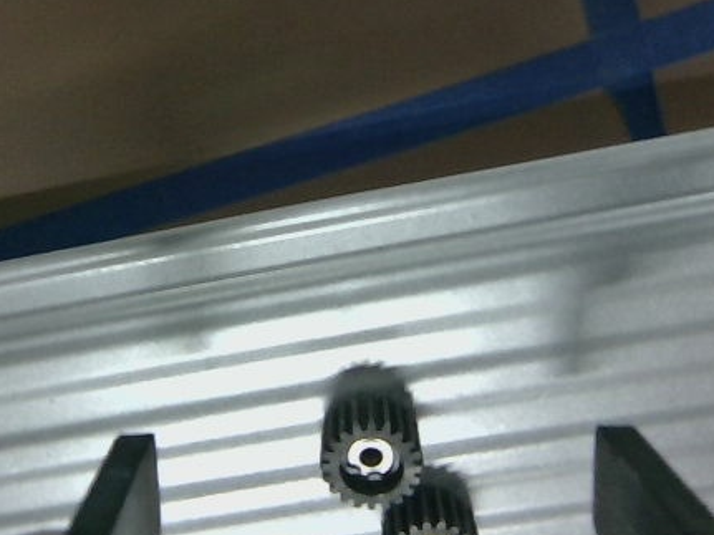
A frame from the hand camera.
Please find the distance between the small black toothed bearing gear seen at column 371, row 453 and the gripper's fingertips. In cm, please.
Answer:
0.9
